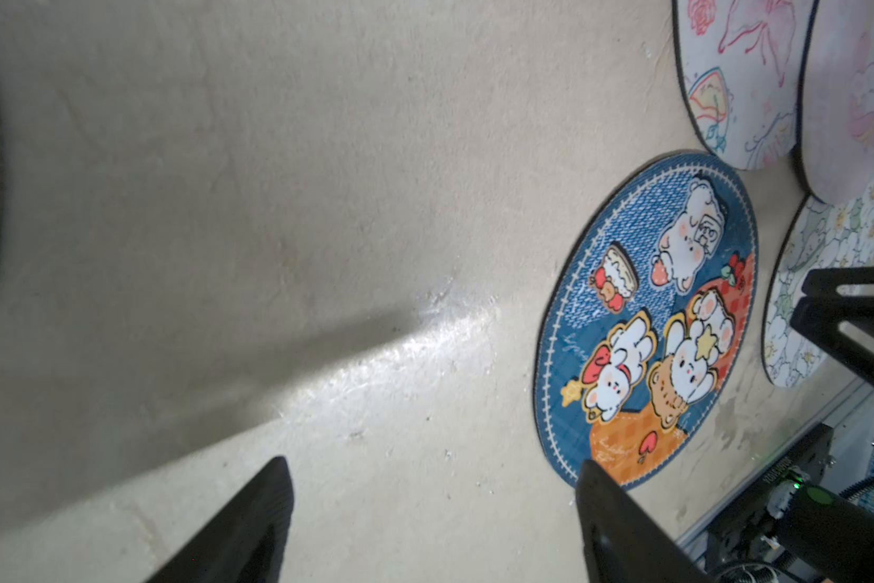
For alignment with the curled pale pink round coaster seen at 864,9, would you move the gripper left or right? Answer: Right
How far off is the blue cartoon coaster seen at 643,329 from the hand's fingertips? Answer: 13.8 centimetres
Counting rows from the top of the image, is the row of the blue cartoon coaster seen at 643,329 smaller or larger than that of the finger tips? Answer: Smaller
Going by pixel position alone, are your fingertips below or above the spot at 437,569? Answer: Above
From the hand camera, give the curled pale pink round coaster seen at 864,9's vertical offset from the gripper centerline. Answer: Up 12.7 centimetres
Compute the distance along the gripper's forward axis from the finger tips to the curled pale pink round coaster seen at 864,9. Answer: 19.2 centimetres
